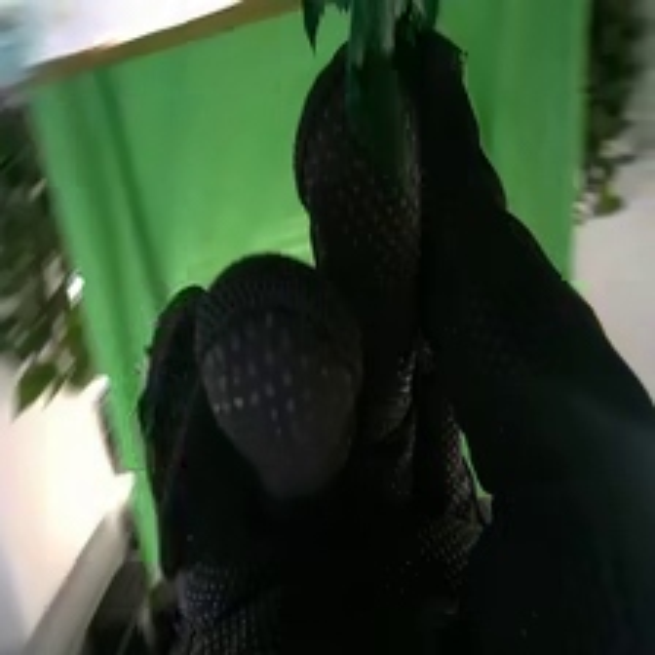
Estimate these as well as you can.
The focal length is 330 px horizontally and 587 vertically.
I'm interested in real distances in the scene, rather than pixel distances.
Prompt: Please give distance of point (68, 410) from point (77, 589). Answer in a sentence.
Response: In the real scene, point (68, 410) and point (77, 589) are separated by 0.88 m, point to point.

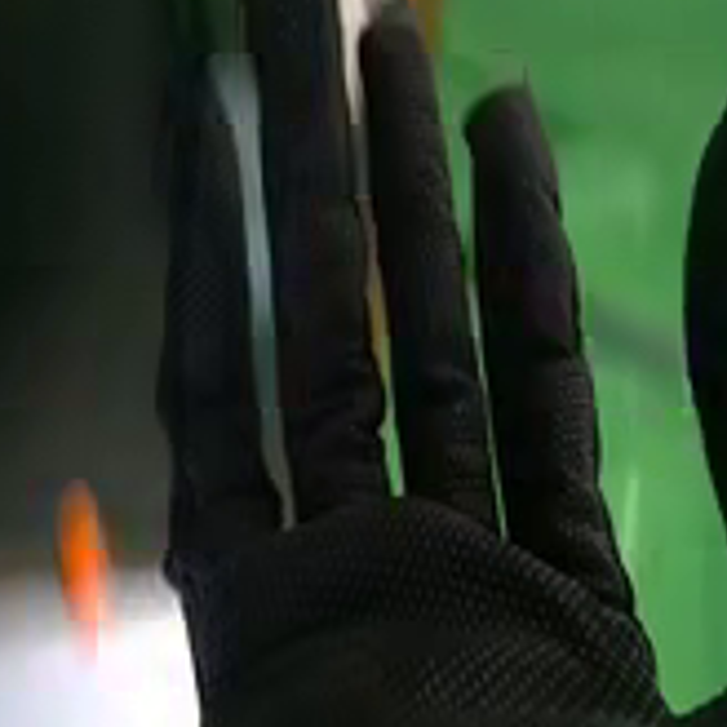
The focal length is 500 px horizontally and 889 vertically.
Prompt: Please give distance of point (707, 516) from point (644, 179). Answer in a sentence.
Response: In the real scene, point (707, 516) and point (644, 179) are separated by 0.54 m, point to point.

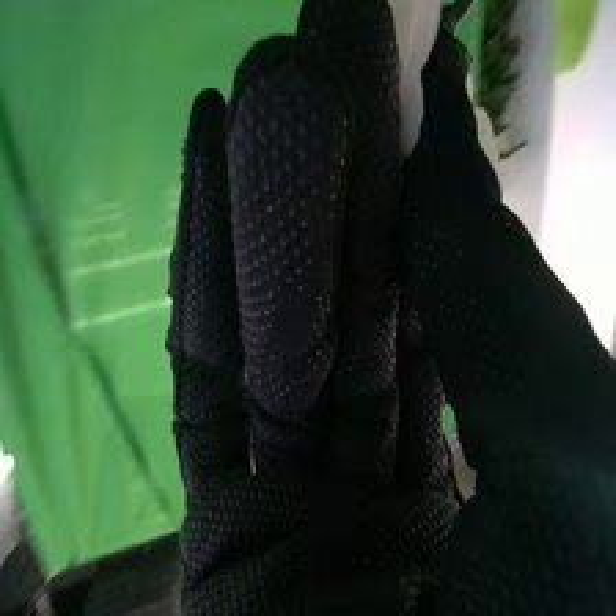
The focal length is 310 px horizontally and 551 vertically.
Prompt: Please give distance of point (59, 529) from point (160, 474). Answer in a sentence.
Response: In the real scene, point (59, 529) and point (160, 474) are separated by 0.39 m, point to point.

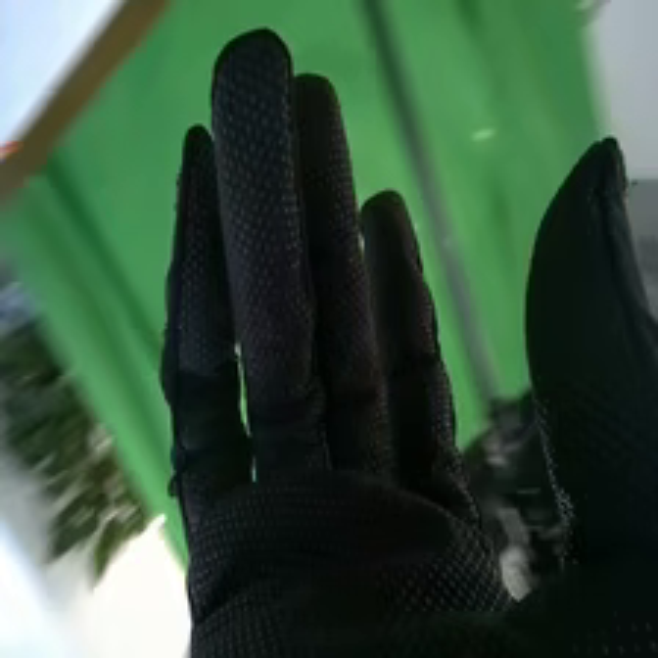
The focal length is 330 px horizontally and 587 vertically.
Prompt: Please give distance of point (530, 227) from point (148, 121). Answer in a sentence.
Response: In the real scene, point (530, 227) and point (148, 121) are separated by 1.48 m, point to point.

